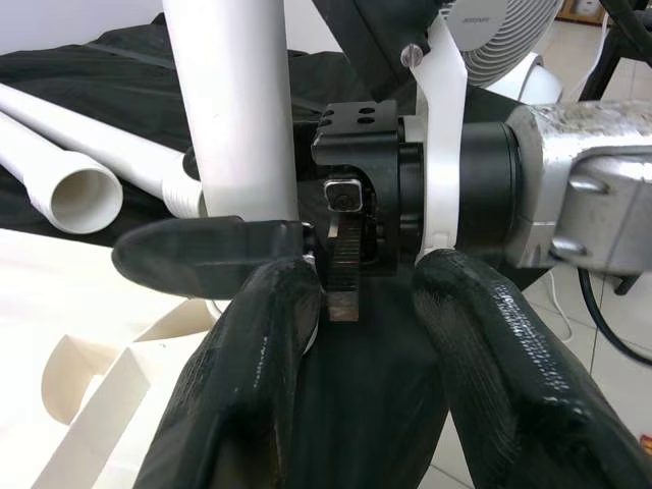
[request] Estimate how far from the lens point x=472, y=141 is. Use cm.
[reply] Around 12.9 centimetres
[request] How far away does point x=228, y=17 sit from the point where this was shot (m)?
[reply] Around 0.118 metres
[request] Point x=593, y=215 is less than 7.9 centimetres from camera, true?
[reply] No
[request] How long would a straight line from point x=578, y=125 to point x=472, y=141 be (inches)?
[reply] Around 1.1 inches
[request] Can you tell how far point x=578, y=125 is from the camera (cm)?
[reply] Around 11.8 centimetres
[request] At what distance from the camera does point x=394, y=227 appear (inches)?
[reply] Around 5.3 inches
